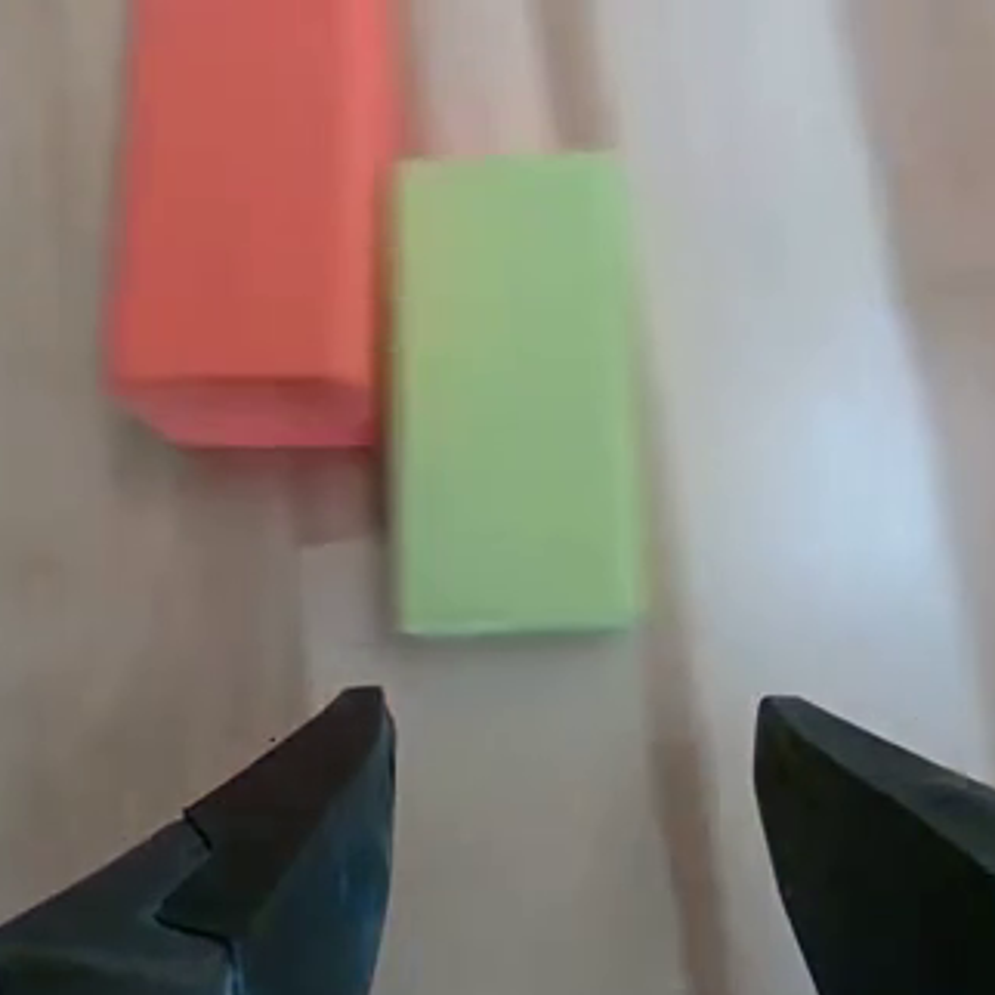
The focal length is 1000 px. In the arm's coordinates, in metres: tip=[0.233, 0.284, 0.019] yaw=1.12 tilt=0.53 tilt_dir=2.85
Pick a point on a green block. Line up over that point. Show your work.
Green block: pixel (511, 393)
Going straight down, the gripper lands at: (581, 729)
Offset right in the picture ≈ -0.008 m
Offset up in the picture ≈ 0.040 m
Picture right, in the arm's axes = (cos(yaw), sin(yaw)) = (cos(1.12), sin(1.12)) = (0.436, 0.900)
Picture up, in the arm's axes = (-sin(yaw), cos(yaw)) = (-0.900, 0.436)
Move = offset right * picture right + offset up * picture up = -0.008 * (0.436, 0.900) + 0.040 * (-0.900, 0.436) = (-0.039, 0.010) m
Goal = tip + move = (0.233, 0.284) + (-0.039, 0.010) = (0.194, 0.294) m
Length of the move = sqrt((-0.039)^2 + 0.010^2) = 0.040 m
Lined up already (within 0.02 m)? 0.040 >= 0.02, so no
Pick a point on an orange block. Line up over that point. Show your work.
Orange block: pixel (251, 217)
Going straight down, the gripper lands at: (581, 729)
Offset right in the picture ≈ -0.036 m
Offset up in the picture ≈ 0.056 m
Picture right, in the arm's axes = (cos(yaw), sin(yaw)) = (cos(1.12), sin(1.12)) = (0.436, 0.900)
Picture up, in the arm's axes = (-sin(yaw), cos(yaw)) = (-0.900, 0.436)
Move = offset right * picture right + offset up * picture up = -0.036 * (0.436, 0.900) + 0.056 * (-0.900, 0.436) = (-0.066, -0.008) m
Goal = tip + move = (0.233, 0.284) + (-0.066, -0.008) = (0.167, 0.276) m
Length of the move = sqrt((-0.066)^2 + (-0.008)^2) = 0.066 m
Lined up already (within 0.02 m)? 0.066 >= 0.02, so no
